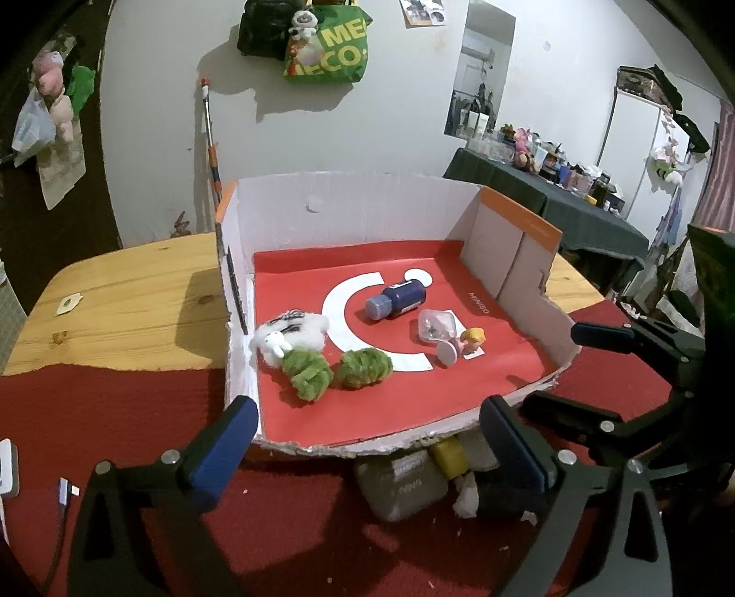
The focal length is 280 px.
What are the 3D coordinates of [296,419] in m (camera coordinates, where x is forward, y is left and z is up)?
(0.164, 0.044, -0.063)

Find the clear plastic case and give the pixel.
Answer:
(437, 325)

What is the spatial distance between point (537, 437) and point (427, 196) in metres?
0.259

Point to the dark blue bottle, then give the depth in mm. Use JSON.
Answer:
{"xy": [398, 299], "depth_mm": 235}

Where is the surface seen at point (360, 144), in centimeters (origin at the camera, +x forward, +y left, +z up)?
(107.6, 2.9, 77.7)

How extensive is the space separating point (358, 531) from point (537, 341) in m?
0.221

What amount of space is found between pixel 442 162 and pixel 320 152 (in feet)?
1.937

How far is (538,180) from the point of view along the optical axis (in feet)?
2.947

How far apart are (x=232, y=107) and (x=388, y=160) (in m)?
0.749

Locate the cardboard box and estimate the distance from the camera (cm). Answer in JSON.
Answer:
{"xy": [349, 216], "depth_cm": 26.3}

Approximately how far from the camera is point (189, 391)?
0.170 m

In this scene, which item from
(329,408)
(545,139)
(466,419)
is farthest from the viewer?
(545,139)

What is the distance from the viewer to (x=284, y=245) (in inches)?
10.18

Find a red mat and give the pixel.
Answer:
(115, 413)

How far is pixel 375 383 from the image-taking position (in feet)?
0.627

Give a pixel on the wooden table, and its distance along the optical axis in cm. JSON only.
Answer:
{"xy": [129, 294], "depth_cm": 23.6}

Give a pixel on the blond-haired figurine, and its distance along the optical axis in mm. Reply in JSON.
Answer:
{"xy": [464, 345], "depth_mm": 213}

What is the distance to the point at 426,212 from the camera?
28.3cm

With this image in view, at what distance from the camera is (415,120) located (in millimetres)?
1023

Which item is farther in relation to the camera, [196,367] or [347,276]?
[347,276]

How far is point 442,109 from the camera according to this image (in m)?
0.991

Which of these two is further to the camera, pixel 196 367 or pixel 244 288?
pixel 244 288

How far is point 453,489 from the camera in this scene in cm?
14.3
